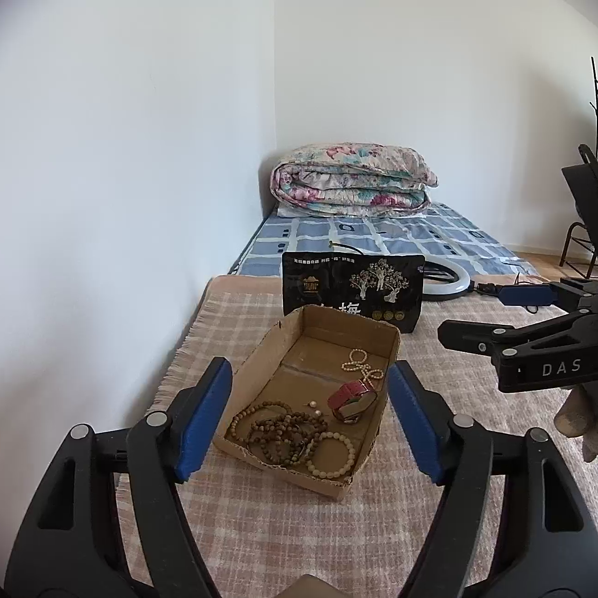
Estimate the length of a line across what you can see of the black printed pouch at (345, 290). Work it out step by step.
True size ≈ 23.4 cm
Edge pixels: (283, 287), (422, 294)
Size in pixels = √((422 - 283)² + (294 - 287)²) = 139 px
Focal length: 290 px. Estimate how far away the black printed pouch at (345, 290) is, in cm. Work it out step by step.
Distance from the camera = focal length × true size / size in pixels = 290 × 23.4 / 139 = 48.8 cm
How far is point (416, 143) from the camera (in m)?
1.466
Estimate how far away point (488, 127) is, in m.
1.350
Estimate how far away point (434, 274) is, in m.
0.724
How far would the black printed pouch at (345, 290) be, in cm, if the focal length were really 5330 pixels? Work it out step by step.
Distance from the camera = focal length × true size / size in pixels = 5330 × 23.4 / 139 = 897.3 cm
